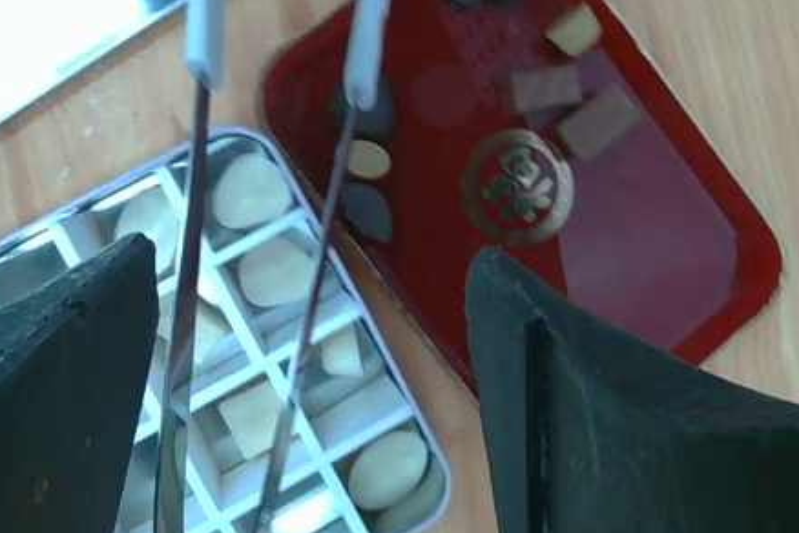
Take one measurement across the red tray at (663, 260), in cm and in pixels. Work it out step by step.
True size ≈ 16.4 cm
Edge pixels: (388, 282), (662, 83)
Size in pixels = √((662 − 388)² + (282 − 83)²) = 339 px
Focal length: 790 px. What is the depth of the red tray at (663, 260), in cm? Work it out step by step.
Depth = focal length × true size ÷ size in pixels = 790 × 16.4 ÷ 339 = 38.2 cm
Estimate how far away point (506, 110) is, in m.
0.377
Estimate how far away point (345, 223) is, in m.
0.357
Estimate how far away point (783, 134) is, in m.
0.400
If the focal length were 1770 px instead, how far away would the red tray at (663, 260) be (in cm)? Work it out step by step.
Depth = focal length × true size ÷ size in pixels = 1770 × 16.4 ÷ 339 = 85.6 cm
